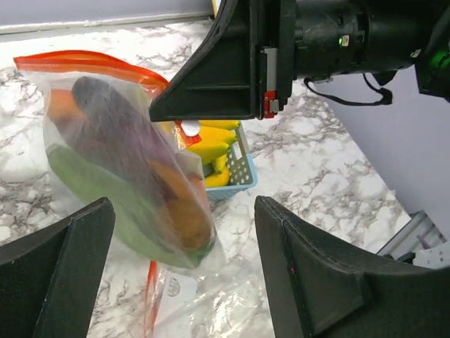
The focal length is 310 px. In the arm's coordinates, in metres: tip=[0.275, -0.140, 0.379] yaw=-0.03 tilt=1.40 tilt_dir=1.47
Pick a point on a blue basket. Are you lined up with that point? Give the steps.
Blue basket: pixel (240, 164)
Where the gripper would land if lowered straight down: (100, 294)
Gap right in the picture ~ 0.212 m
Gap up in the picture ~ 0.224 m
Picture right, in the arm's axes = (cos(yaw), sin(yaw)) = (cos(-0.03), sin(-0.03)) = (1.000, -0.030)
Picture up, in the arm's axes = (-sin(yaw), cos(yaw)) = (0.030, 1.000)
Move = gap right * picture right + gap up * picture up = 0.212 * (1.000, -0.030) + 0.224 * (0.030, 1.000) = (0.219, 0.218) m
New position = tip + move = (0.275, -0.140) + (0.219, 0.218) = (0.494, 0.078) m
Length of the move = sqrt(0.219**2 + 0.218**2) = 0.309 m
Lined up (within 0.02 m)? 0.309 >= 0.02, so no
